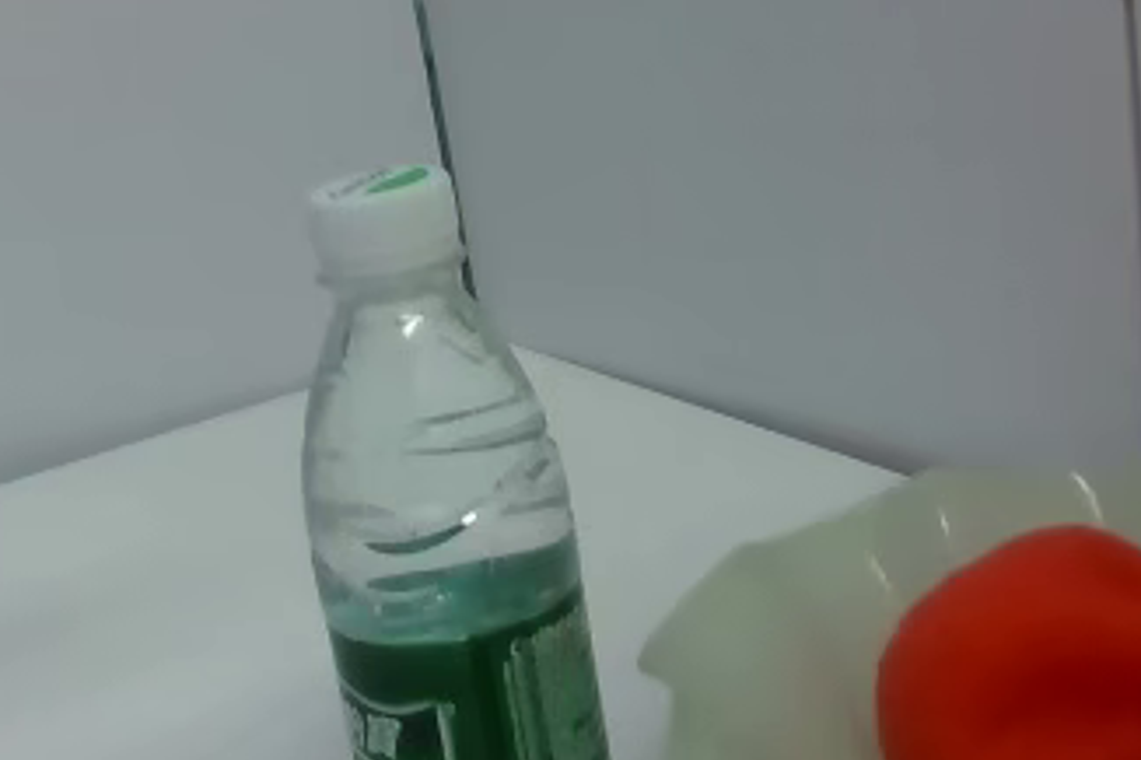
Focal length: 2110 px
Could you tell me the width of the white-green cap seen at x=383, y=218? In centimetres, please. 3.0
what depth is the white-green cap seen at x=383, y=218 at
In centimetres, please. 44.4
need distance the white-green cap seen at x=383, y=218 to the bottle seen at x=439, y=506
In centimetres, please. 6.2
